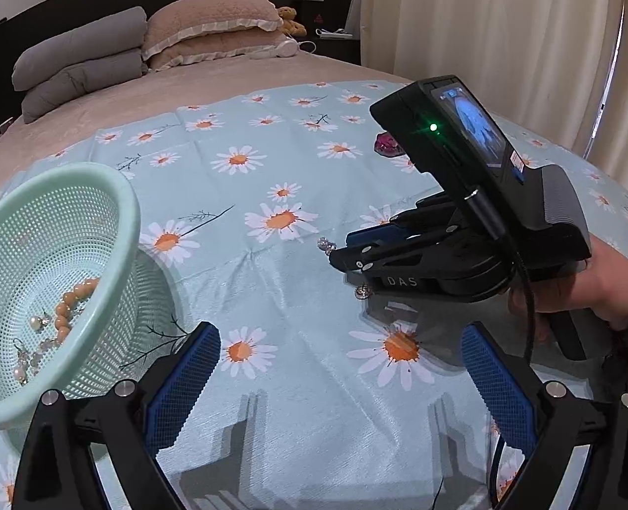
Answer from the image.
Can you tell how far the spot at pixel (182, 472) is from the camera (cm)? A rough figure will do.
about 12 cm
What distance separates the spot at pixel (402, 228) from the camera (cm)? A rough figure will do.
about 22 cm
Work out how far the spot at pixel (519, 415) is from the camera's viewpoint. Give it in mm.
about 60 mm
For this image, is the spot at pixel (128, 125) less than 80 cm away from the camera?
yes
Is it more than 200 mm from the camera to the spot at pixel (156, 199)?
yes
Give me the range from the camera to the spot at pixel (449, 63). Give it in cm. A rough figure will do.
about 107 cm
